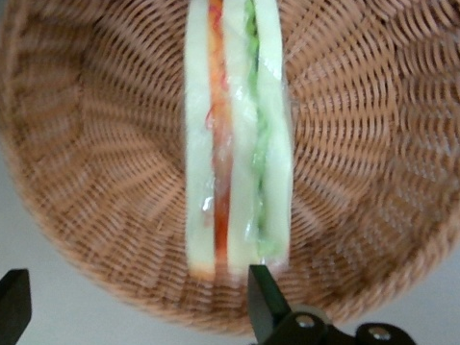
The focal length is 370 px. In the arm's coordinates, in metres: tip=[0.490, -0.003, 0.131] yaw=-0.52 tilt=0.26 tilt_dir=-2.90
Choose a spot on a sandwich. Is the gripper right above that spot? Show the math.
Sandwich: pixel (237, 133)
Spot straight below the gripper: (204, 162)
Offset right in the picture ~ 0.028 m
Offset up in the picture ~ 0.052 m
Picture right, in the arm's axes = (cos(yaw), sin(yaw)) = (cos(-0.52), sin(-0.52)) = (0.868, -0.497)
Picture up, in the arm's axes = (-sin(yaw), cos(yaw)) = (0.497, 0.868)
Move = offset right * picture right + offset up * picture up = 0.028 * (0.868, -0.497) + 0.052 * (0.497, 0.868) = (0.050, 0.031) m
New position = tip + move = (0.490, -0.003) + (0.050, 0.031) = (0.540, 0.028) m
Length of the move = sqrt(0.050**2 + 0.031**2) = 0.059 m
Lined up (within 0.02 m)? 0.059 >= 0.02, so no
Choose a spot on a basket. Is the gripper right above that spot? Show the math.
Basket: pixel (64, 133)
Spot straight below the gripper: (204, 162)
Offset right in the picture ~ -0.100 m
Offset up in the picture ~ 0.023 m
Picture right, in the arm's axes = (cos(yaw), sin(yaw)) = (cos(-0.52), sin(-0.52)) = (0.868, -0.497)
Picture up, in the arm's axes = (-sin(yaw), cos(yaw)) = (0.497, 0.868)
Move = offset right * picture right + offset up * picture up = -0.100 * (0.868, -0.497) + 0.023 * (0.497, 0.868) = (-0.075, 0.070) m
New position = tip + move = (0.490, -0.003) + (-0.075, 0.070) = (0.415, 0.067) m
Length of the move = sqrt((-0.075)**2 + 0.070**2) = 0.103 m
Lined up (within 0.02 m)? 0.103 >= 0.02, so no
